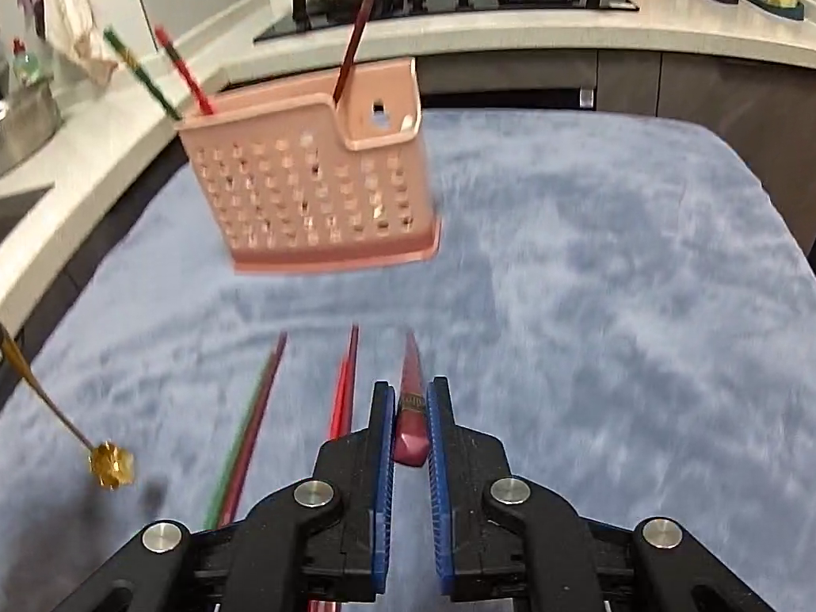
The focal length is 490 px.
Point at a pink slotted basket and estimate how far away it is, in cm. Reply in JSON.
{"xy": [310, 185], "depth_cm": 35.2}
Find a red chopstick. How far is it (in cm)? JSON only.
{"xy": [160, 34], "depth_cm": 34.1}
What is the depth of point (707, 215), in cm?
36.8
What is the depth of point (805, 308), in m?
0.277
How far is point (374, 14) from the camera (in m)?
0.876
